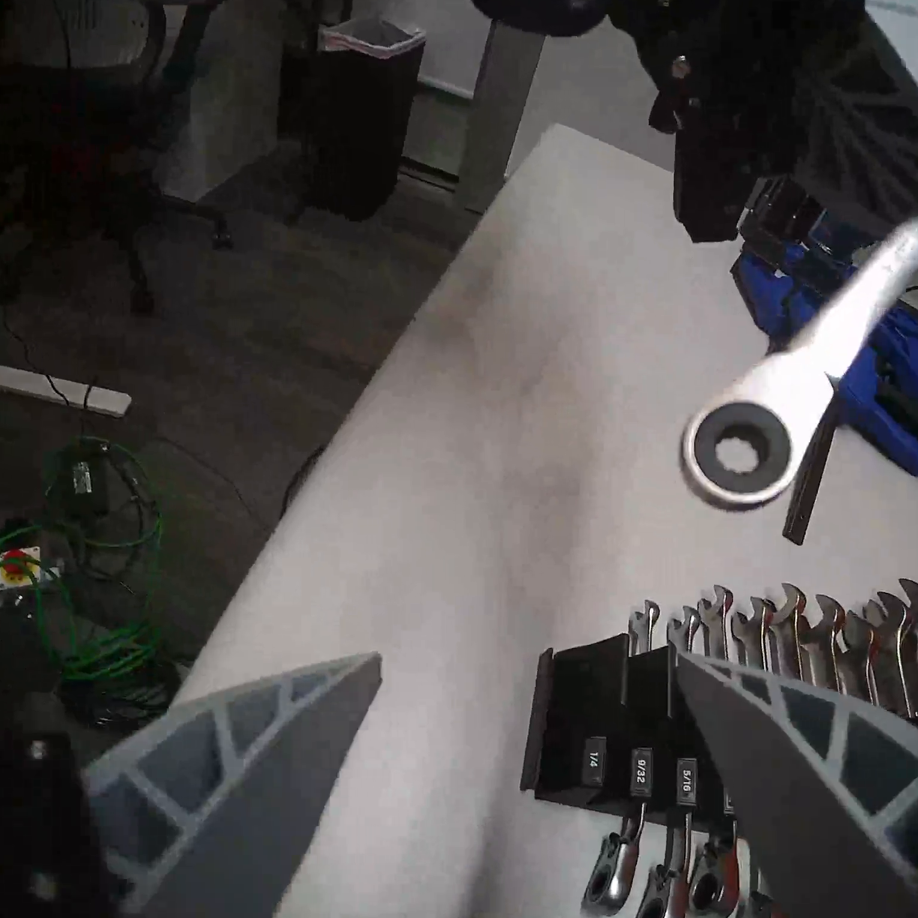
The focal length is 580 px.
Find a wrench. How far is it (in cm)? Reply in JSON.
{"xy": [608, 891], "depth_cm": 17.9}
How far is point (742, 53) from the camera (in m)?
0.136
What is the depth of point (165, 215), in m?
1.712
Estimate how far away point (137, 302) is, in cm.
143.1
